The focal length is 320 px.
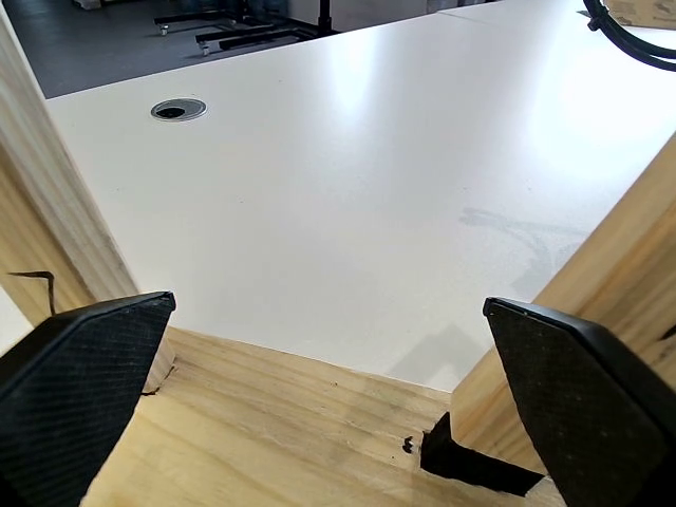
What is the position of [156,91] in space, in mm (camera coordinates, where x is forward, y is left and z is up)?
(387, 218, 224)

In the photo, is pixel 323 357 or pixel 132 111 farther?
pixel 132 111

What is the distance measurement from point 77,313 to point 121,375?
0.73 inches

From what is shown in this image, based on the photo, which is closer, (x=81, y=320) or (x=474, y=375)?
(x=81, y=320)

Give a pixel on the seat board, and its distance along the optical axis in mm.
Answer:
[285, 424], 142 mm

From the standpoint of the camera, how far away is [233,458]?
0.432ft

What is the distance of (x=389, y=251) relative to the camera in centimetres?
23.0

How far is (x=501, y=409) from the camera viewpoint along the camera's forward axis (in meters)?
0.097

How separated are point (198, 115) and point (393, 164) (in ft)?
0.729

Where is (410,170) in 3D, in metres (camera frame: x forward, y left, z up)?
(0.303, -0.069, 0.100)

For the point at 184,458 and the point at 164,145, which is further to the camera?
the point at 164,145

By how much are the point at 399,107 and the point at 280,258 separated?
282 mm

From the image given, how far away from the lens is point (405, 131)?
1.158 feet

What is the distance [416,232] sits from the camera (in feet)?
0.806

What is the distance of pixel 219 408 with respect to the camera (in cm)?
14.5

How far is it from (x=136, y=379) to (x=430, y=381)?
130mm

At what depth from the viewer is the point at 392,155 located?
0.320 meters

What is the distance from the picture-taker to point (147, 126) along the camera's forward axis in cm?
33.5
